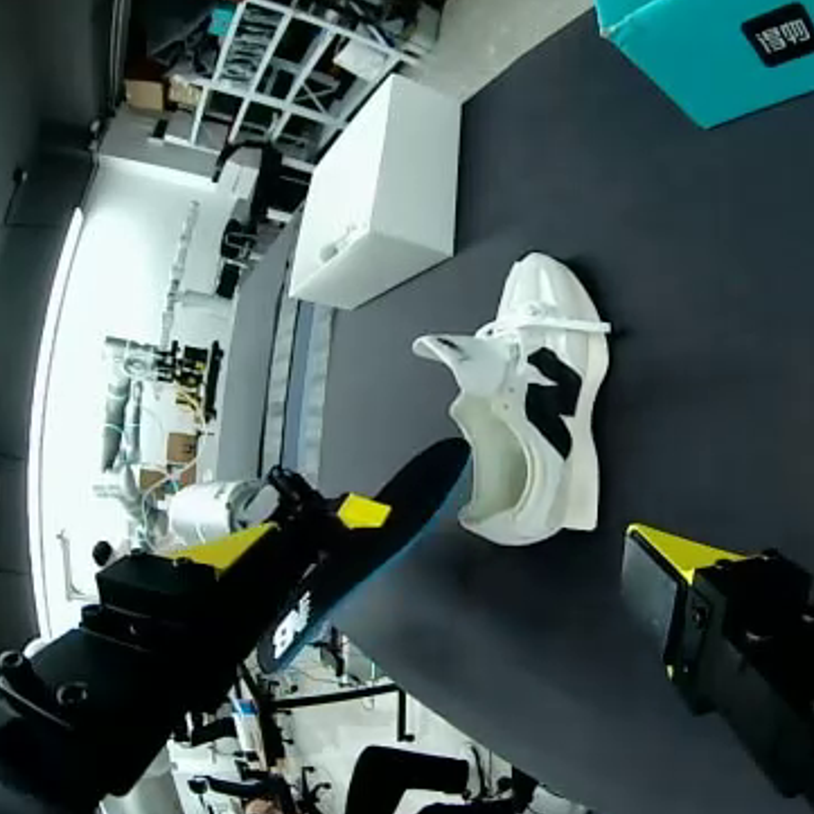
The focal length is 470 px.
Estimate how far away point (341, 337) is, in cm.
101.6
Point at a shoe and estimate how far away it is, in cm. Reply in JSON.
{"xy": [528, 375], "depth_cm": 40.9}
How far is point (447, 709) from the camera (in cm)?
52.7
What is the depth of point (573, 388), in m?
0.422
